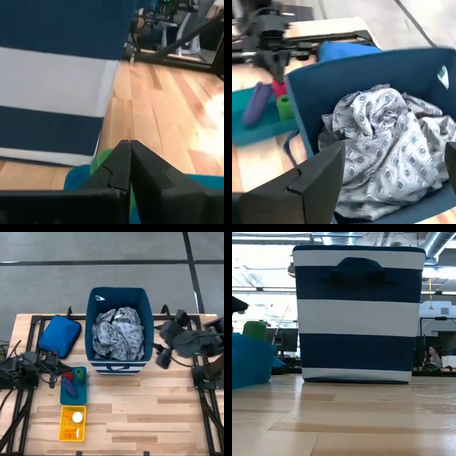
Relative to the camera, the spot at (359, 164) sits at a depth of 40.7 cm.
A string stretched from the gown at (388, 139) to the dark-blue cylinder at (254, 102) would measure 35.9 cm.
Measured point to point, the spot at (435, 155) and the spot at (303, 35) are 63.1 cm apart.
